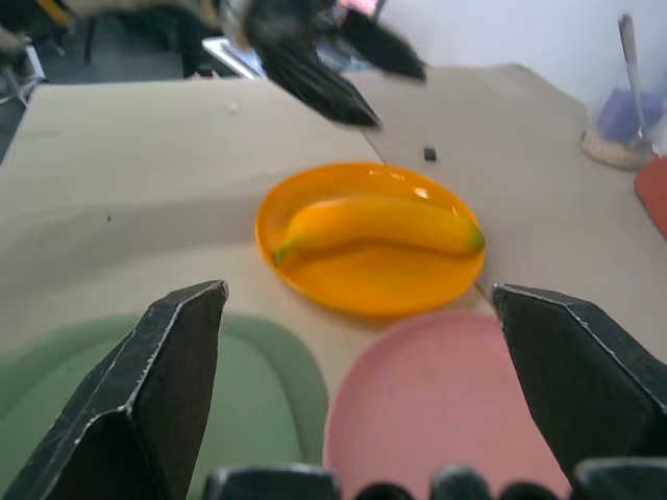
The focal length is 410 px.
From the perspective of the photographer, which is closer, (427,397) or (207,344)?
(207,344)

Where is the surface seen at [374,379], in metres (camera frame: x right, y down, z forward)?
(0.029, 0.082, 0.260)

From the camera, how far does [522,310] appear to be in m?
0.087

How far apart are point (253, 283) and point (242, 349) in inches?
2.50

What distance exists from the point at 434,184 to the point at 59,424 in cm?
38.8

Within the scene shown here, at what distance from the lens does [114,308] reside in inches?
11.68

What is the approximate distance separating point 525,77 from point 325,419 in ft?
2.398

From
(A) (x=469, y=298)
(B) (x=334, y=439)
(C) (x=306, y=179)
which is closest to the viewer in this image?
(B) (x=334, y=439)

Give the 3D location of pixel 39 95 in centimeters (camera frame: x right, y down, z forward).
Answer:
(-38.2, -20.4, 53.8)

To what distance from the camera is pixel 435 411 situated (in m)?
0.254

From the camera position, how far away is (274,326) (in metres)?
0.293

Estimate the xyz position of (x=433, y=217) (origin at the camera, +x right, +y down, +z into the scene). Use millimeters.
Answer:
(90, -28, 354)

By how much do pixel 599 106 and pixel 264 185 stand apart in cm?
43.9

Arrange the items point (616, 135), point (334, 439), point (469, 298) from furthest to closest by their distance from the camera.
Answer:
1. point (616, 135)
2. point (469, 298)
3. point (334, 439)

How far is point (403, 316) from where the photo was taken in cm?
30.5

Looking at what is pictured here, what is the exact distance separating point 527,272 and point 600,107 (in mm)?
302

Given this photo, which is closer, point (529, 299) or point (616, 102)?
point (529, 299)

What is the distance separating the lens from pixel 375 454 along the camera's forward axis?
0.230m

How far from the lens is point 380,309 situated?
0.986 feet

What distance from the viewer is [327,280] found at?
0.327m

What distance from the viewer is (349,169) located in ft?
1.403

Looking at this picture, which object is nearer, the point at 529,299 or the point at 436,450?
the point at 529,299
